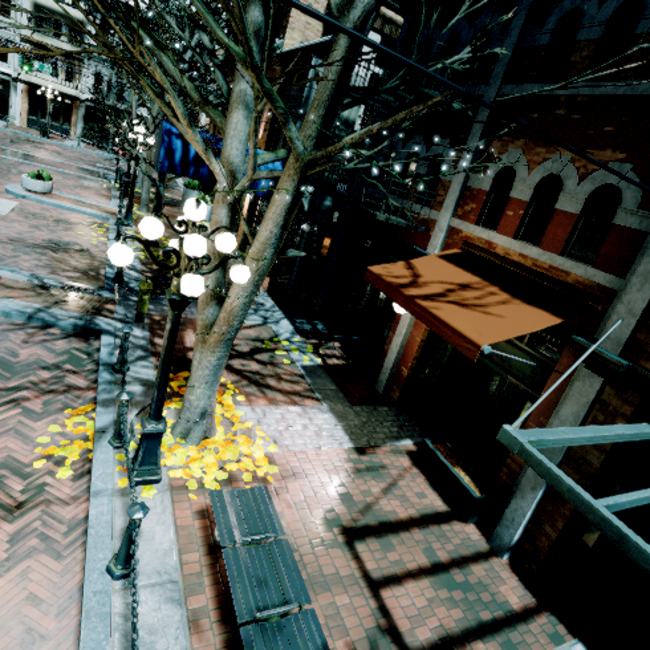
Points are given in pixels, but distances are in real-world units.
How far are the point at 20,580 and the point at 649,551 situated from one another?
17.8 feet

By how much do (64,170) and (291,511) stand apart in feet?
82.3

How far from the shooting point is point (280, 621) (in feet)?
13.1

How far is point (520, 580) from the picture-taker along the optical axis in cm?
592

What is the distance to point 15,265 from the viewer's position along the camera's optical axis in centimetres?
1094

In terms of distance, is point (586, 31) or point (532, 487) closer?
point (532, 487)

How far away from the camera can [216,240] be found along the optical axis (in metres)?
4.76

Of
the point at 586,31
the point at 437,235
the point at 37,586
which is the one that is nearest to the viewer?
the point at 37,586

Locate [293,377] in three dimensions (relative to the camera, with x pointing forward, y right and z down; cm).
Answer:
(946, -66, 115)

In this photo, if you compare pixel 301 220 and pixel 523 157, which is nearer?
pixel 523 157

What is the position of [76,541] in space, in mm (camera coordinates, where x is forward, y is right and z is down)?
(4893, -2730, 2387)

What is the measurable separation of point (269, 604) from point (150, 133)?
18731 millimetres

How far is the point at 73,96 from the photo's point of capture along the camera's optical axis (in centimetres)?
3455

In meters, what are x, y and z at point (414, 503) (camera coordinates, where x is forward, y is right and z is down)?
(6.77, 1.44, 2.84)

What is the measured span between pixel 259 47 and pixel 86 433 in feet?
19.1

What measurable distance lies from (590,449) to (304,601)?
3.95 m

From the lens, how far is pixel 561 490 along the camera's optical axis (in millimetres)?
3042

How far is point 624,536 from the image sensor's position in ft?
8.72

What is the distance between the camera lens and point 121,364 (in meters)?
7.74

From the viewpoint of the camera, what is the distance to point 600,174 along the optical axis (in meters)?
5.93

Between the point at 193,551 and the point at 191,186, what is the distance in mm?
22564

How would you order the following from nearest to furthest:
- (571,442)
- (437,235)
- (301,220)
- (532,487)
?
(571,442) → (532,487) → (437,235) → (301,220)

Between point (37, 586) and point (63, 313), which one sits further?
point (63, 313)
